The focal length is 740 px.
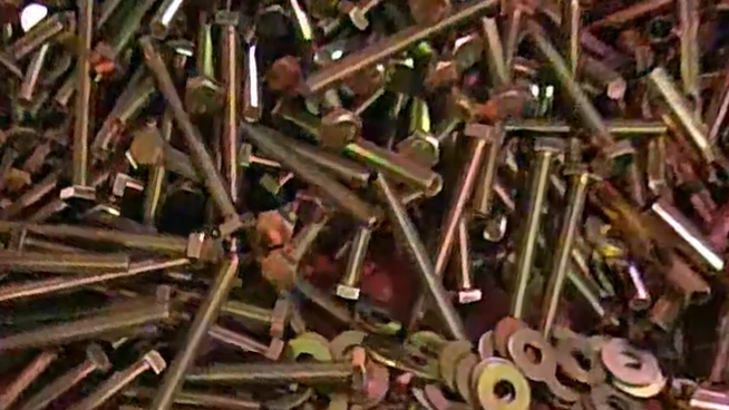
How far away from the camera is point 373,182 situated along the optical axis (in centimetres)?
32.4

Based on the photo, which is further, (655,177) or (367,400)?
(655,177)

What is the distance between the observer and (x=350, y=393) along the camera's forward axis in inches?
12.04

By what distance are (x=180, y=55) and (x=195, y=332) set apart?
0.135 metres

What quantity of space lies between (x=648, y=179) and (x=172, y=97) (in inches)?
9.08

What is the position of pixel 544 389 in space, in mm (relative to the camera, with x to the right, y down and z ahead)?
(76, 80, 327)

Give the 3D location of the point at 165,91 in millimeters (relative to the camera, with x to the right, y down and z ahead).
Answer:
(-95, -53, 344)

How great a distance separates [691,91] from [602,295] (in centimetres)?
11.0

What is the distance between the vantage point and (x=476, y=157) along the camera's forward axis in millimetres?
340

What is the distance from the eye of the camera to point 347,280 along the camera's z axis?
0.349 meters

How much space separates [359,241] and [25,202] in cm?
16.7

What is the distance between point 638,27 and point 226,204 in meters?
0.232

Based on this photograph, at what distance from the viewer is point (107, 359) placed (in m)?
0.291

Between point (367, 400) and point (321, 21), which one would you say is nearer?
point (367, 400)

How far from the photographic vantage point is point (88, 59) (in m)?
0.355

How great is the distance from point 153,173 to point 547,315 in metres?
0.194

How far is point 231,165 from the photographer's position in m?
0.338

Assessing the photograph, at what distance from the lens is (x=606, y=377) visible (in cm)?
33.9

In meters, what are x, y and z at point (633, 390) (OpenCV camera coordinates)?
(0.115, 0.082, 0.336)

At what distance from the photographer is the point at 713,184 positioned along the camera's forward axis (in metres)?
0.388
